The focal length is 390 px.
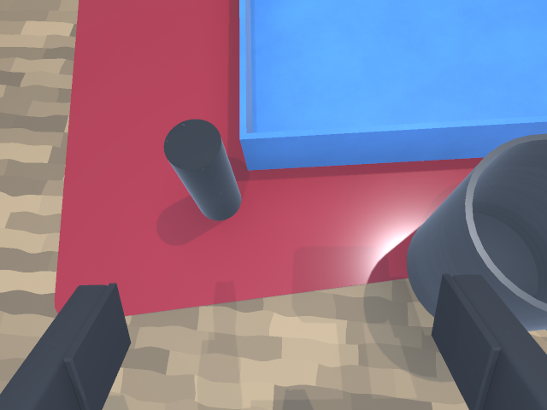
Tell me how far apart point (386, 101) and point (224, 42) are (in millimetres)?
147

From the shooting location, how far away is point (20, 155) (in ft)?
1.018

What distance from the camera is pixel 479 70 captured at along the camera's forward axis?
0.310 metres

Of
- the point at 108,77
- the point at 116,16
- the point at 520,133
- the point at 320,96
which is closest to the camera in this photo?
the point at 520,133

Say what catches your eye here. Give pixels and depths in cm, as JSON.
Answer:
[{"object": "cylinder", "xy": [203, 167], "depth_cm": 20.6}, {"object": "tray", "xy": [388, 79], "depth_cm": 31.2}, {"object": "mug", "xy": [498, 229], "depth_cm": 26.2}]

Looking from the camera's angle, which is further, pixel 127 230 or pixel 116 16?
pixel 116 16

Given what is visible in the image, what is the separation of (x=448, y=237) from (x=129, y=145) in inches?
9.31

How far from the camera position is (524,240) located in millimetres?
257

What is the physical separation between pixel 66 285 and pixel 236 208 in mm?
127

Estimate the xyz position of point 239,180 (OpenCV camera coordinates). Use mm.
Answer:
(-25, -18, 290)

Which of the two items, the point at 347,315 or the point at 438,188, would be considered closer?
the point at 347,315

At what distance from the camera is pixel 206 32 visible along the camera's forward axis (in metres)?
0.344

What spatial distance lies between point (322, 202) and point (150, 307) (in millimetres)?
137

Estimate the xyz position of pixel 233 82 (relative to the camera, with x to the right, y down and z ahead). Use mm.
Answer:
(-33, -101, 323)

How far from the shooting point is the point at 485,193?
23.9 centimetres

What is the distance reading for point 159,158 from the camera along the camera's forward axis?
301 millimetres

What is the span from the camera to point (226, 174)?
231 mm

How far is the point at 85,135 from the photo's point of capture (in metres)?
0.312
